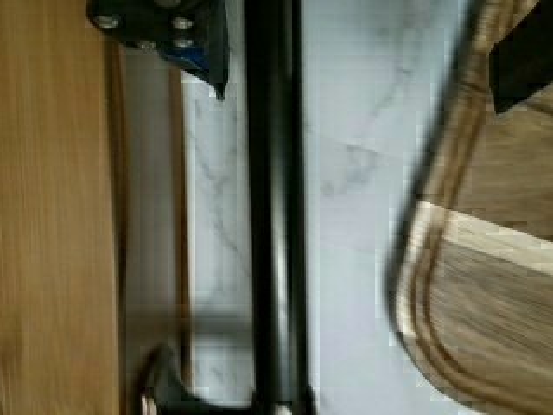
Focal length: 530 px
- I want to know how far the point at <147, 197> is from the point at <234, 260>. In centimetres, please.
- That's roughly 9 cm.
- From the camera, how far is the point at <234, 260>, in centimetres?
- The point at <234, 260> sits about 28 cm away.
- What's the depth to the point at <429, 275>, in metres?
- It's roughly 0.26 m from the lens.
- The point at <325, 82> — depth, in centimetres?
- 27 cm from the camera.
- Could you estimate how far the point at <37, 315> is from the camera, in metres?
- Looks like 0.15 m.
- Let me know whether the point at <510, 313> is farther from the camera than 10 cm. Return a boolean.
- true
